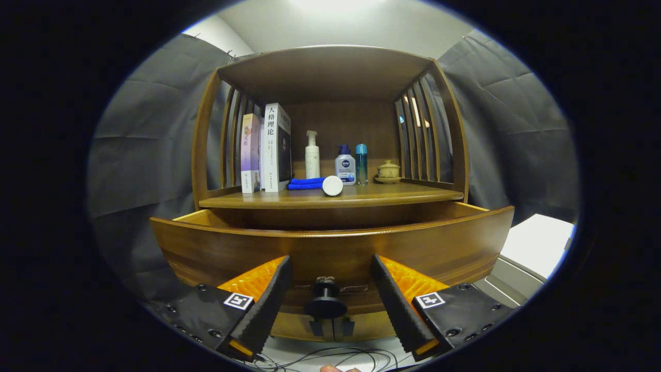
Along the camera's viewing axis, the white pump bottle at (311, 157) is 490 mm out.
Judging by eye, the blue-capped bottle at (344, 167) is 488 mm from the camera.
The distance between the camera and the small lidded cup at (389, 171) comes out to 496 mm.
